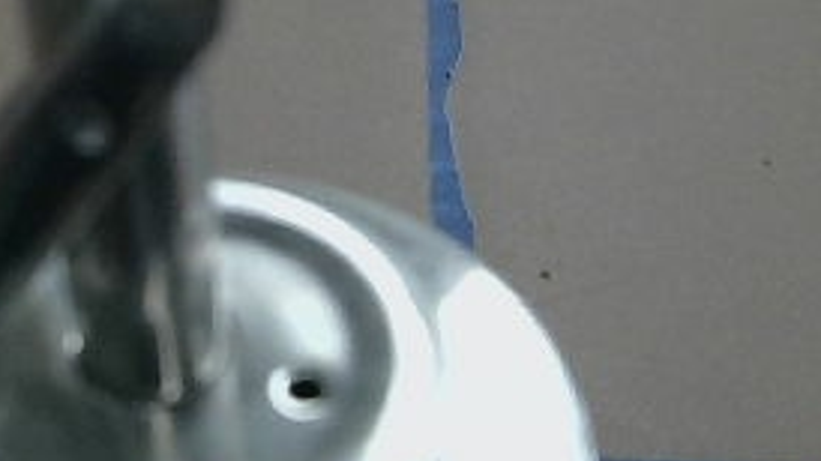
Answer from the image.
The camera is 0.24 m above the table.
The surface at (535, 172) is 0.00 m above the table.
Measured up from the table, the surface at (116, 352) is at 0.13 m.
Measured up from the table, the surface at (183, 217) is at 0.15 m.
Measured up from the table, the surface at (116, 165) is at 0.16 m.
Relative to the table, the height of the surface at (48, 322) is 0.13 m.
